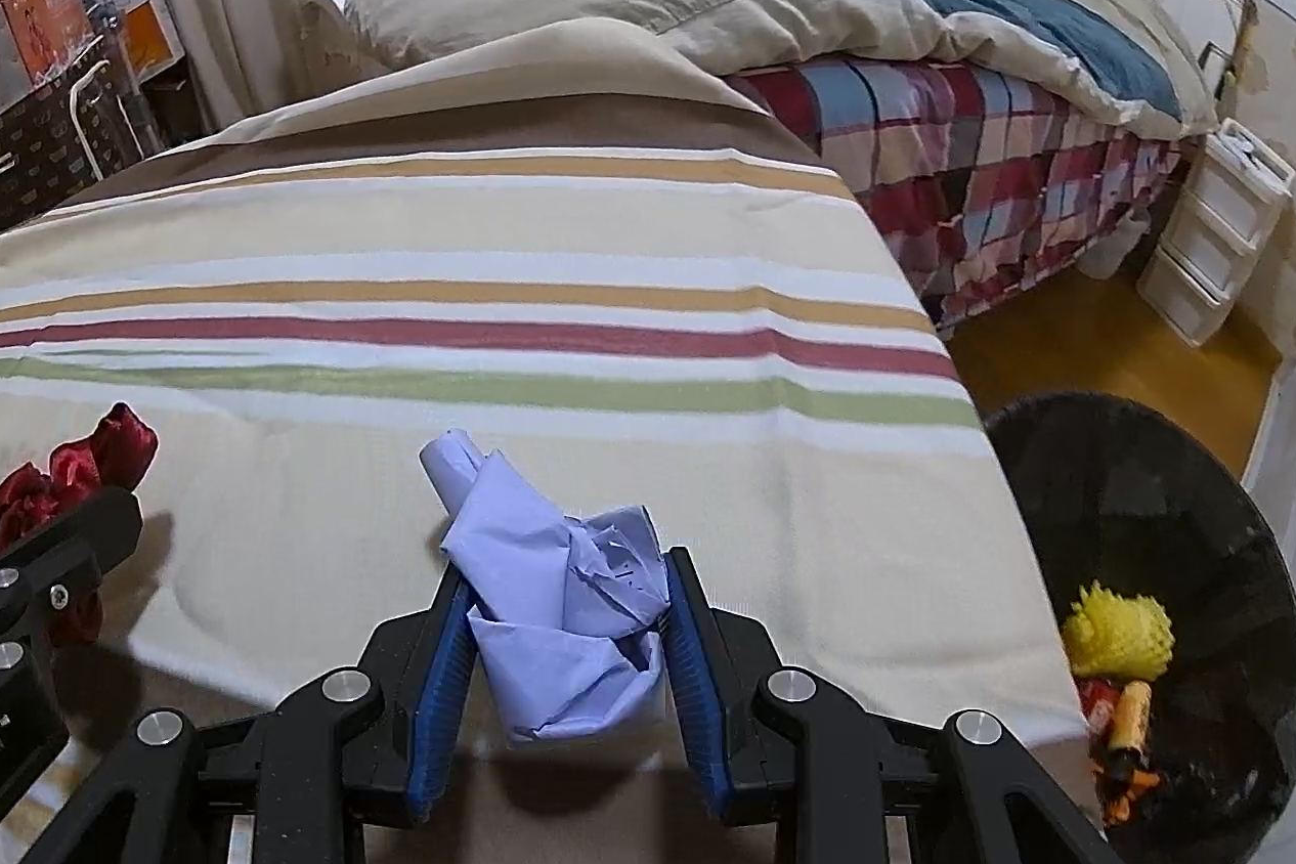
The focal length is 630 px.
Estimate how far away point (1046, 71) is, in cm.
47.3
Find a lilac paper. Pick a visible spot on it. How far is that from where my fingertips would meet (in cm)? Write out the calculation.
Where the fingertips would meet: pixel (577, 586), depth ≈ 12.9 cm
Lilac paper: pixel (561, 585), depth ≈ 10.7 cm
Forward = object depth − fingertip depth = 10.7 − 12.9 = -2.2 cm
Right of the fingertips ≈ -0.3 cm
Down from the fingertips ≈ -0.6 cm
Total distance = √(forward² + right² + down²) = √((-2.2)² + (-0.3)² + (-0.6)²) = 2.3 cm
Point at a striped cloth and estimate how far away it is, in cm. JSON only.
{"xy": [692, 331], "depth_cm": 18.8}
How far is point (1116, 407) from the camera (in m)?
0.253
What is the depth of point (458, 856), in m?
0.098
